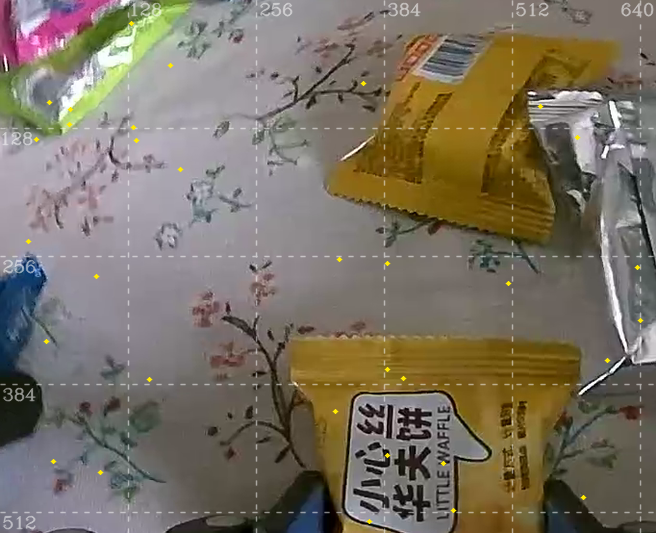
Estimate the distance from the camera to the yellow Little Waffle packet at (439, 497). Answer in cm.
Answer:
13 cm
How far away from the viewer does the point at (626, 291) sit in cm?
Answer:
15 cm
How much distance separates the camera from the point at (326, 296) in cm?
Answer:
20 cm
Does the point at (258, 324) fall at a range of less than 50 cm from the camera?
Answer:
Yes
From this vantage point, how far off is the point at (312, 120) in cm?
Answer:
23 cm
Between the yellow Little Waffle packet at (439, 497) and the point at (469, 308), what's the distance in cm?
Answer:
7 cm
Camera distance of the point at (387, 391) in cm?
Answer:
14 cm
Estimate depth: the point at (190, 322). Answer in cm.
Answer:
20 cm
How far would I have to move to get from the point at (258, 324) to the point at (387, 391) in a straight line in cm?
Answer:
6 cm
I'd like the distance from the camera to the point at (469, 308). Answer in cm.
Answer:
19 cm
